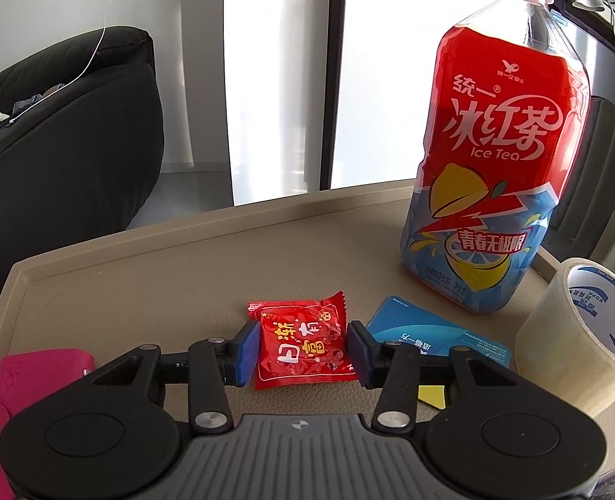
I wonder if the big ice tea bottle seen at <491, 190> is further away from the camera than the blue card seen at <437, 341>. Answer in JSON.
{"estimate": false}

Check whether the distance from the camera to the surface at <284, 136> exceeds 2m. Answer in JSON.
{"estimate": false}

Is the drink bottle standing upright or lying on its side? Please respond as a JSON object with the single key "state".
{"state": "upright"}

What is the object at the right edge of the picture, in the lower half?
A roll of tape

How far does the red snack packet seen at <303, 345> lie from the point of view of this shot, in m? Answer in JSON.
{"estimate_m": 0.148}

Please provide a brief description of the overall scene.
A black two-fingered gripper is positioned over a brown surface with a raised edge, with its fingers on either side of a small red packet. A bottle of iced tea, a blue card-like item, a roll of tape and a pink object are also on the surface. A black padded item of furniture and pale panels are visible in the background.

